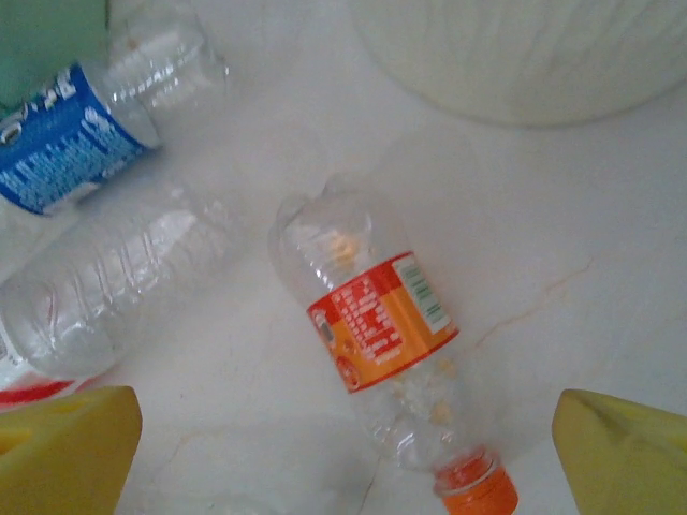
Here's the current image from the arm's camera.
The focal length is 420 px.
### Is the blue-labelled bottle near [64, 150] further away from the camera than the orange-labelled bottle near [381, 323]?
yes

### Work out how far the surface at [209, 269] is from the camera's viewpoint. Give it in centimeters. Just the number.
22

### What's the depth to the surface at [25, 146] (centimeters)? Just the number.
22

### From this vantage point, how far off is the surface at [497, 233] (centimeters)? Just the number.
22

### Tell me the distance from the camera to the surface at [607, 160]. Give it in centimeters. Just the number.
21

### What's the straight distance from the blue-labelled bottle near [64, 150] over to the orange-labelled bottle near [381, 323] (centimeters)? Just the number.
19

